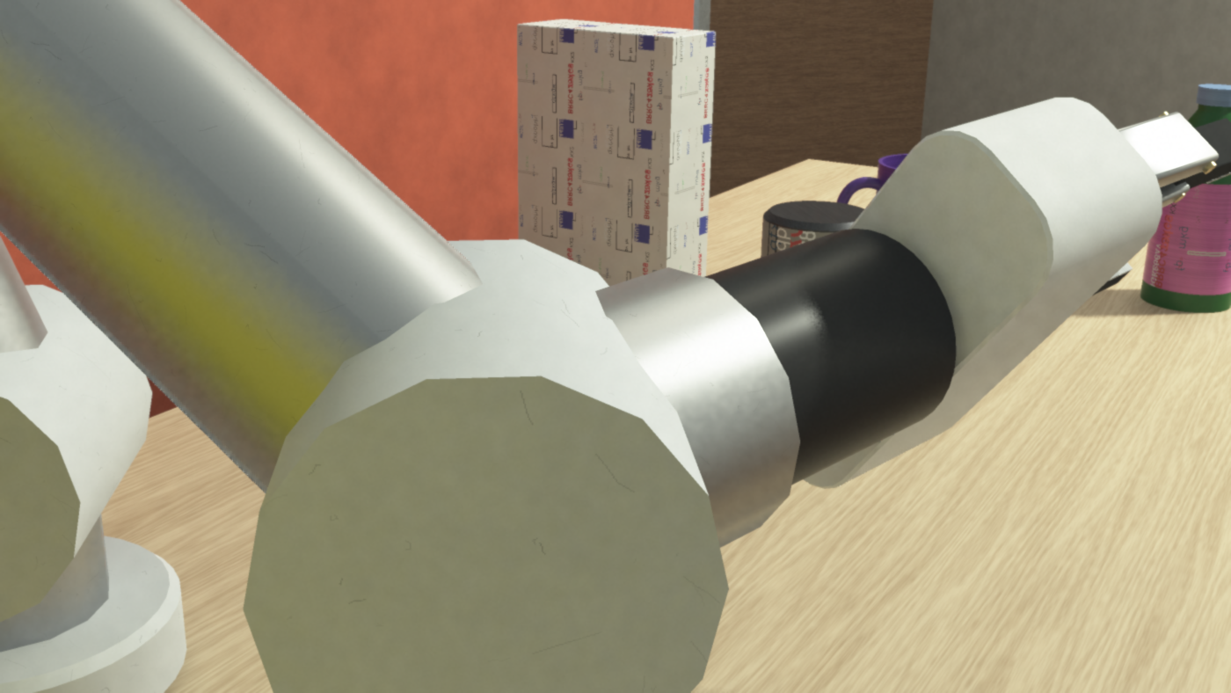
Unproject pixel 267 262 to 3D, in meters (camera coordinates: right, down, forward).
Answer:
(-0.078, -0.019, 0.298)

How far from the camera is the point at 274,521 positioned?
0.26 metres

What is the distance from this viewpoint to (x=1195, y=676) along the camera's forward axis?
1.814ft

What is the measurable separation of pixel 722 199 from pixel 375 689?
1.17 meters

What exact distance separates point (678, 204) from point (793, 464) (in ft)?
2.07

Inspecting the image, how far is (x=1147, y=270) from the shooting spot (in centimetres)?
106.7

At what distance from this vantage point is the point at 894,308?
1.214 feet

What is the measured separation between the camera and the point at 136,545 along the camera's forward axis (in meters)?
0.57

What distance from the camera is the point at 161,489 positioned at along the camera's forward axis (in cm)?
70.8

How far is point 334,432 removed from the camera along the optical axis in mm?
256

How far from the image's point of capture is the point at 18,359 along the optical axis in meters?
0.47

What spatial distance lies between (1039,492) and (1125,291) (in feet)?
1.45

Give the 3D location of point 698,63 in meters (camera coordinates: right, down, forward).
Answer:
(0.059, -0.201, 0.939)

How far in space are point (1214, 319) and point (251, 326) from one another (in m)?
0.92

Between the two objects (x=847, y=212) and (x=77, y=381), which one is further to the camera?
(x=847, y=212)

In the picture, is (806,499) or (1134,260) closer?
(806,499)

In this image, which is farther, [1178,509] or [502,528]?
[1178,509]

